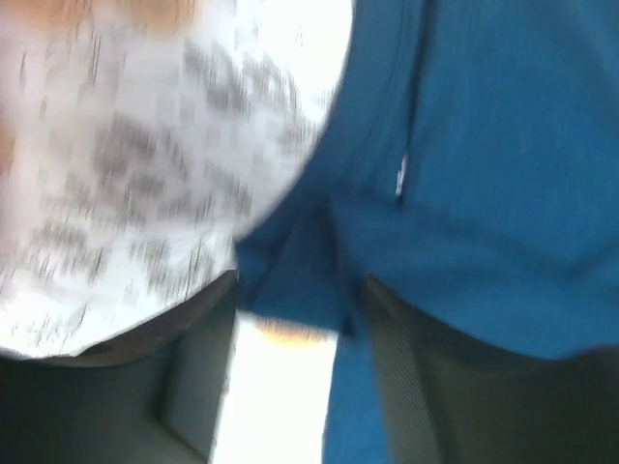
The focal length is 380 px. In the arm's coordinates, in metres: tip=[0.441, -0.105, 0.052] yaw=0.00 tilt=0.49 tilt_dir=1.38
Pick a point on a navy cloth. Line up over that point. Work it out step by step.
Navy cloth: at (495, 92)
Where the gripper would land: (292, 247)
Offset right in the picture ≈ 0.086 m
Offset up in the picture ≈ 0.069 m
Picture right, in the arm's axes = (cos(yaw), sin(yaw)) = (cos(0.00), sin(0.00)) = (1.000, 0.000)
Picture up, in the arm's axes = (-sin(yaw), cos(yaw)) = (0.000, 1.000)
Move = offset right · picture right + offset up · picture up = 0.086 · (1.000, 0.000) + 0.069 · (0.000, 1.000) = (0.086, 0.069) m
New position = tip + move = (0.441, -0.105) + (0.086, 0.069) = (0.527, -0.036) m
Length of the move = √(0.086² + 0.069²) = 0.110 m
Already lined up (within 0.02 m)? 0.110 ≥ 0.02, so no
